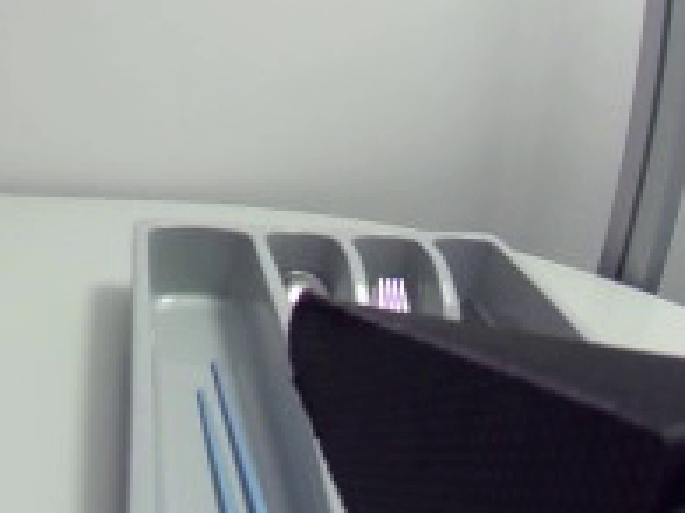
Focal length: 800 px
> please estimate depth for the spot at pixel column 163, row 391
Looks like 18.2 in.
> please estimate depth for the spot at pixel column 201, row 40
Looks like 30.4 in.
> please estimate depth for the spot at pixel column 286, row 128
Looks like 33.0 in.
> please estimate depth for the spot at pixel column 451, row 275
Looks like 24.9 in.
